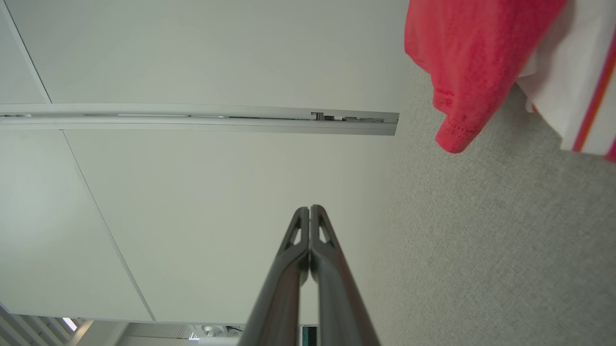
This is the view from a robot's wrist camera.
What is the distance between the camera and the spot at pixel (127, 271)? Its depth is about 101.1 centimeters.
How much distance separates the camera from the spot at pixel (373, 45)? The depth is 58.2 centimeters.
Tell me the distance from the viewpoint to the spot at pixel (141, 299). Its depth is about 110.1 centimeters.
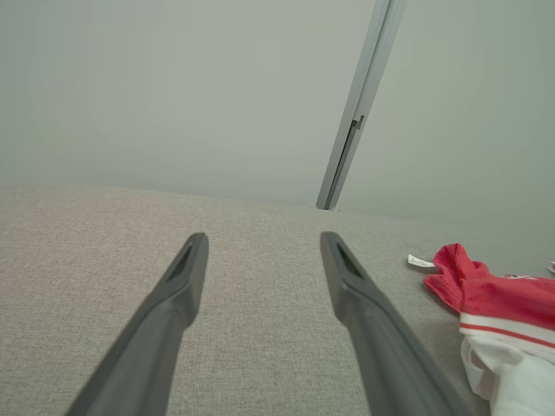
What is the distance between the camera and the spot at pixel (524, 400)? Its depth is about 16.3 centimeters.
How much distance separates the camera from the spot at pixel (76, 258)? The depth is 26.8 centimeters.
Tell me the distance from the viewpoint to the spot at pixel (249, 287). Its depth is about 27.5 centimeters.
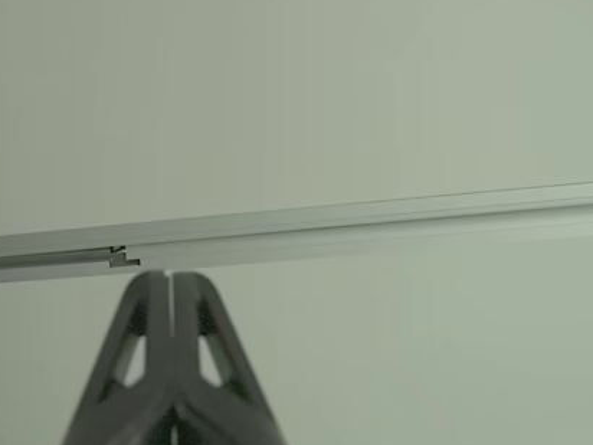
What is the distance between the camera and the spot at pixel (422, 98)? Its depth is about 76.2 centimeters.
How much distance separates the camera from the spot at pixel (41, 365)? The depth is 82.1 centimeters.
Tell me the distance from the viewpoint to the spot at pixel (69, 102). Its depth is about 67.4 centimeters.
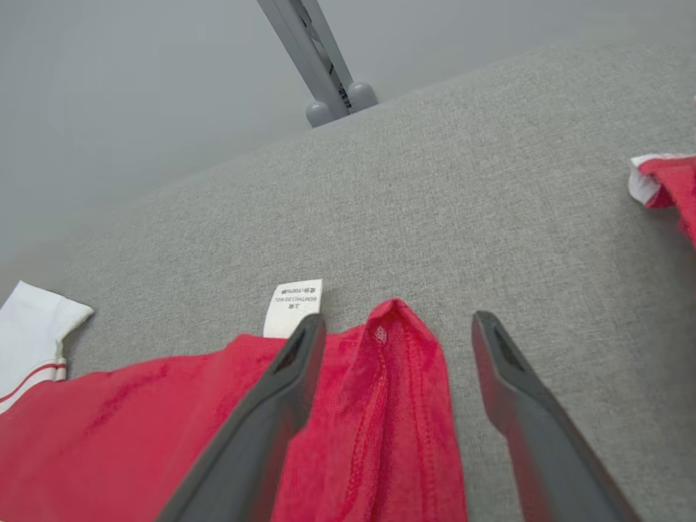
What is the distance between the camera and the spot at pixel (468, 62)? Its depth is about 53.3 centimeters.
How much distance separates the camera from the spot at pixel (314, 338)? The depth is 9.6 centimeters.
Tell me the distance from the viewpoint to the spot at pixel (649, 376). Its depth is about 11.9 centimeters.
